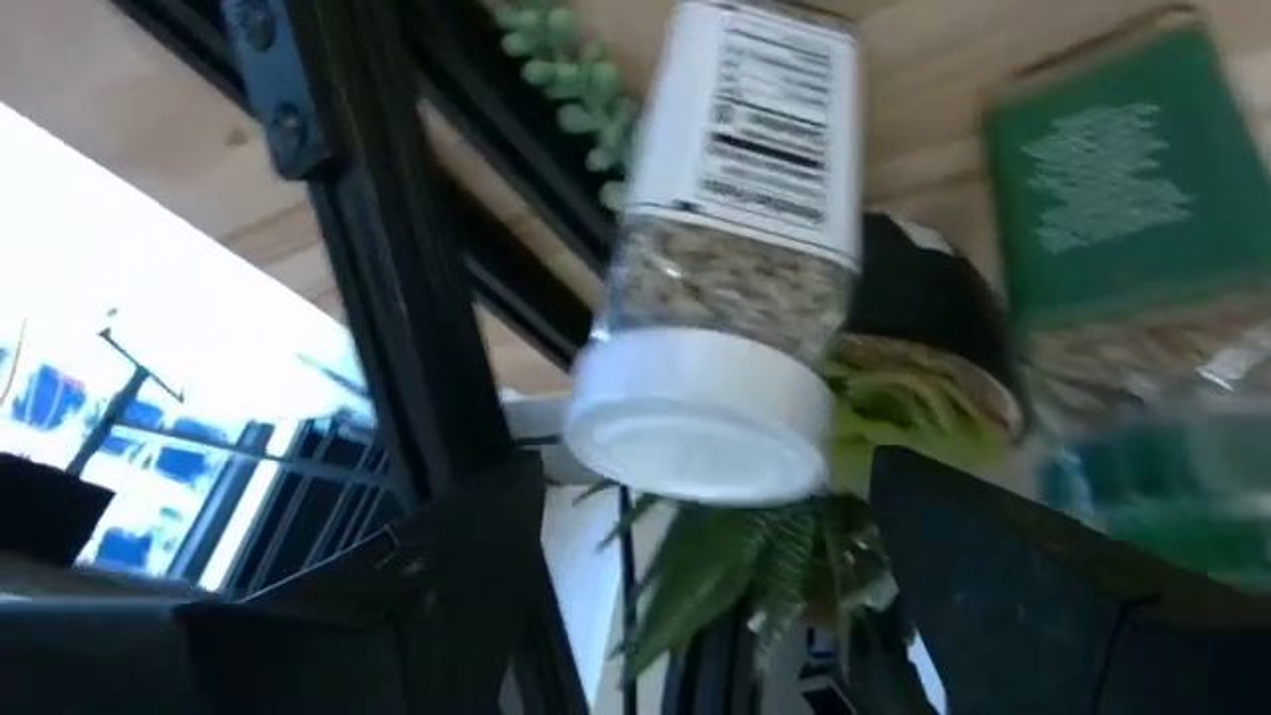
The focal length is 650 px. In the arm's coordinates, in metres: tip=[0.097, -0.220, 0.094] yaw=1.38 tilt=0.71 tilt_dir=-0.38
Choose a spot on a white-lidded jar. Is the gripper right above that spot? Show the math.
White-lidded jar: at (719, 298)
Going straight down, the gripper lands at: (701, 459)
Offset right in the picture: about -0.001 m
Offset up in the picture: about 0.019 m
Picture right, in the arm's axes = (cos(yaw), sin(yaw)) = (cos(1.38), sin(1.38)) = (0.190, 0.982)
Picture up, in the arm's axes = (-sin(yaw), cos(yaw)) = (-0.982, 0.190)
Move = offset right * picture right + offset up * picture up = -0.001 * (0.190, 0.982) + 0.019 * (-0.982, 0.190) = (-0.019, 0.003) m
Target = tip + move = (0.097, -0.220) + (-0.019, 0.003) = (0.078, -0.217) m
Length of the move = sqrt((-0.019)^2 + 0.003^2) = 0.019 m
Lined up (within 0.02 m)? 0.019 < 0.02, so yes
